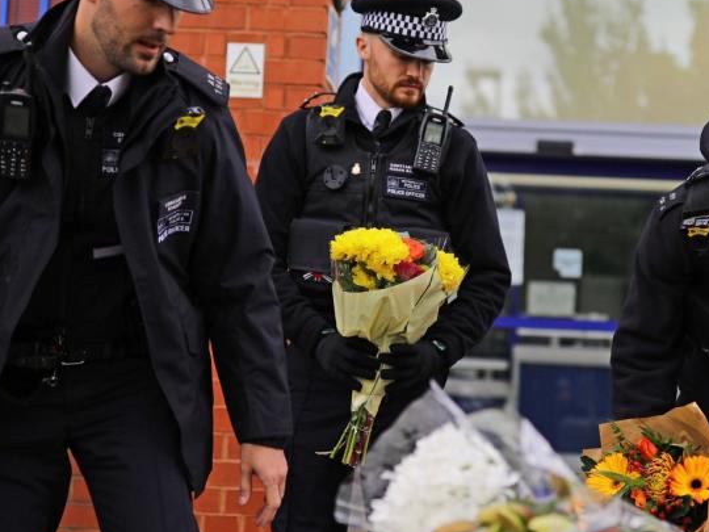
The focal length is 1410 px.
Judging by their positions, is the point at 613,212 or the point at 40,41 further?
the point at 613,212

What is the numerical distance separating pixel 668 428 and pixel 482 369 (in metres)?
5.65

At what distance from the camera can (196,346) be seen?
3.33 meters

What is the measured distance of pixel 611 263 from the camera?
29.4ft

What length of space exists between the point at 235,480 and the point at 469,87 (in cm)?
462

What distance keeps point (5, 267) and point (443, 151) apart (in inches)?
63.6

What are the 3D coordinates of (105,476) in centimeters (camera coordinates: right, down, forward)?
(-56, 48, 319)

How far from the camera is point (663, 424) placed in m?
3.36

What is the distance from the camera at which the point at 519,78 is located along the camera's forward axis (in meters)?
8.91

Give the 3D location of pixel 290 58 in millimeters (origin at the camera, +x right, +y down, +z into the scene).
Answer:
(-220, -717, 4894)

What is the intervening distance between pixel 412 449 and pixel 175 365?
1128mm

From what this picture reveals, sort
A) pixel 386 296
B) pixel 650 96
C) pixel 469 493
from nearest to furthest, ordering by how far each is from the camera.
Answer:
pixel 469 493, pixel 386 296, pixel 650 96

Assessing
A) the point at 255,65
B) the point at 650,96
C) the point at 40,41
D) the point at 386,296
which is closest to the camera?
the point at 40,41

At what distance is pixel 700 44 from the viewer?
29.2 ft

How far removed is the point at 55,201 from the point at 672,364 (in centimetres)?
183

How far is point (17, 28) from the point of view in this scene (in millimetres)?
3260

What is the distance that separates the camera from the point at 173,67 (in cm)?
333

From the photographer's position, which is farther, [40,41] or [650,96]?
[650,96]

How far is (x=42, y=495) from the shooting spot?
10.5 ft

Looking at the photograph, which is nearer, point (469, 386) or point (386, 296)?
point (386, 296)

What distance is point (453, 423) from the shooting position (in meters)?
2.15

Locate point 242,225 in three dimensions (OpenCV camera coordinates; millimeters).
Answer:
(-270, -98, 3401)

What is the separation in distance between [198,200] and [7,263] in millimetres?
482
